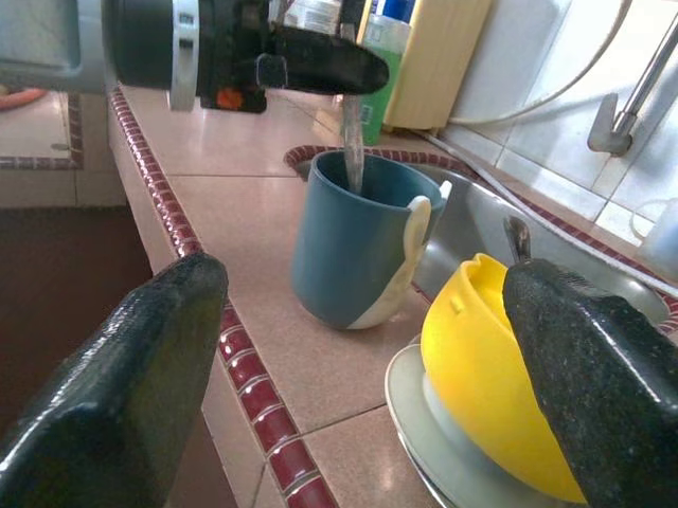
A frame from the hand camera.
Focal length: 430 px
What is the depth value of the spot at pixel 628,252? Answer in inches. Answer: It's roughly 21.5 inches from the lens.
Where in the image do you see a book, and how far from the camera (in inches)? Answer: I'd need a view that shows the book, and this one doesn't.
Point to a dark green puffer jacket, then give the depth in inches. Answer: I can't spot any dark green puffer jacket.
Say which is nearer to the lens: the spot at pixel 344,65 or the spot at pixel 482,21. Answer: That would be the spot at pixel 344,65.
quick check: the spot at pixel 660,239 or the thin metal utensil at 352,148 closer to cam? Answer: The thin metal utensil at 352,148 is nearer.
